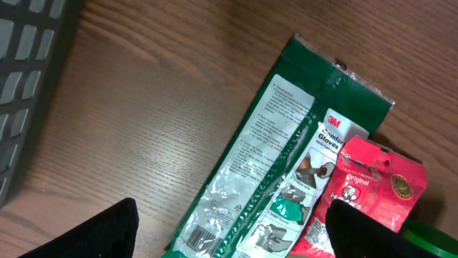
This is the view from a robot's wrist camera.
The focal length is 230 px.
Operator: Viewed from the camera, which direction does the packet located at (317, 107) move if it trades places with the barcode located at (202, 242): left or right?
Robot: left
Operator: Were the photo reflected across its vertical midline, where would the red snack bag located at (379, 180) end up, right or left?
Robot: left
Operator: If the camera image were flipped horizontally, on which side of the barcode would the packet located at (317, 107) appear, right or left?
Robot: left
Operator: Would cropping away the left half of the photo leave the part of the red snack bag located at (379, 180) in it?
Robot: yes
